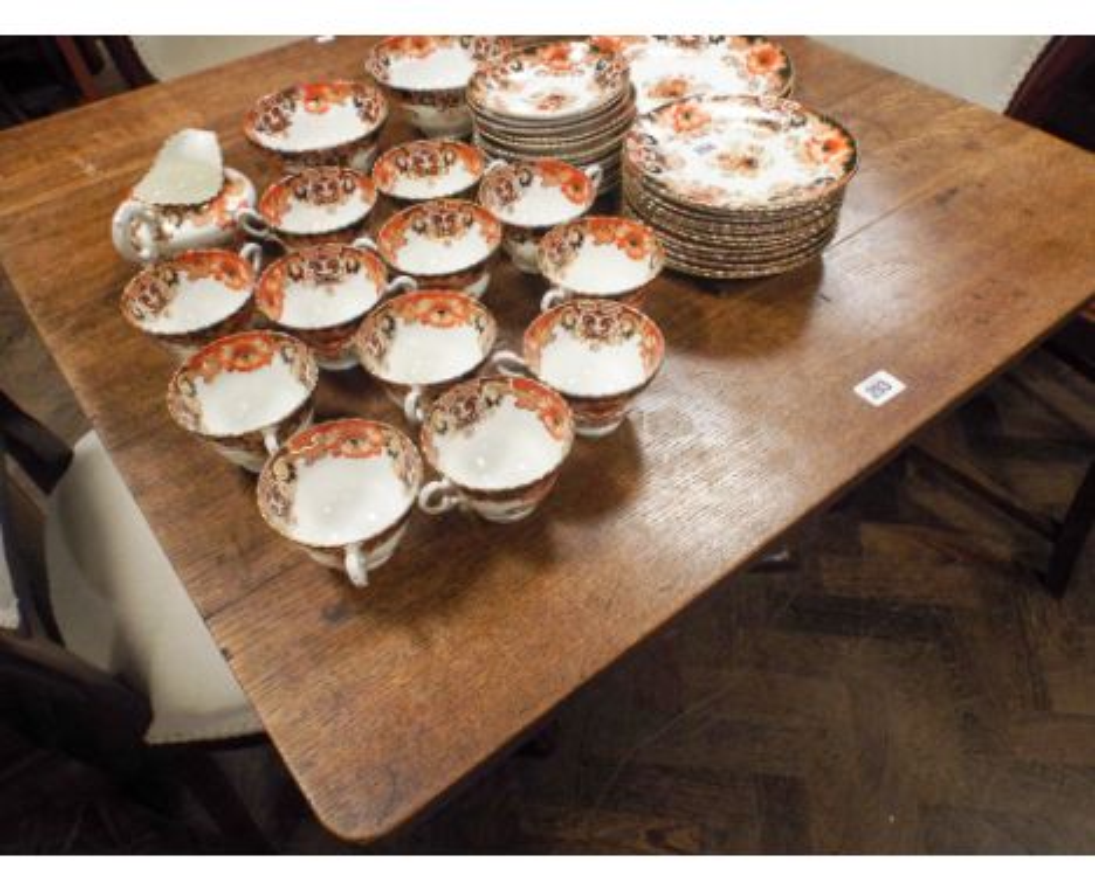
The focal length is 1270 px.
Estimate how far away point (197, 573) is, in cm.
79.8
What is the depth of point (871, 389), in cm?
87.9
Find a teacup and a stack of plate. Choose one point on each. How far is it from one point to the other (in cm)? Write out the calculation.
Teacup: at (590, 358), depth ≈ 90.1 cm
Stack of plate: at (738, 183), depth ≈ 99.4 cm
Offset across the image ≈ 18.6 cm
Depth offset = 99.4 − 90.1 = 9.3 cm
Straight-line distance = √(offset across the image² + depth offset²) = √(18.6² + 9.3²) = 20.8 cm
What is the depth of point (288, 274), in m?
0.95
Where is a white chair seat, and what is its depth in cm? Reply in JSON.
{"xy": [134, 606], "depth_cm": 99.0}
